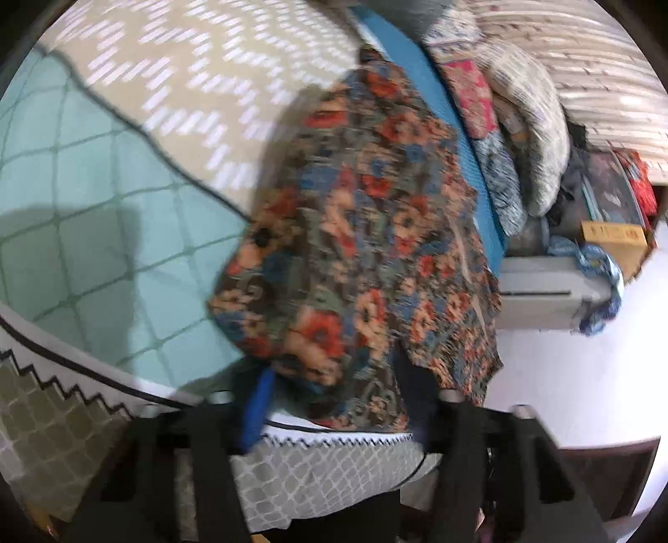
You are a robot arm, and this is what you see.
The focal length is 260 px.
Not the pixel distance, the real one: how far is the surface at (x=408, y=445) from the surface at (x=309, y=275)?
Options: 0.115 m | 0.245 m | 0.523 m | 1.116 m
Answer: 0.245 m
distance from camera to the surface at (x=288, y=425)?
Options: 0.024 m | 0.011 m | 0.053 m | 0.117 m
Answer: 0.117 m
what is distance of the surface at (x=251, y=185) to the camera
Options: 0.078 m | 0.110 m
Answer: 0.110 m
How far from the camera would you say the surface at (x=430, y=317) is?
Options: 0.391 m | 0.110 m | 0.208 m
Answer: 0.208 m
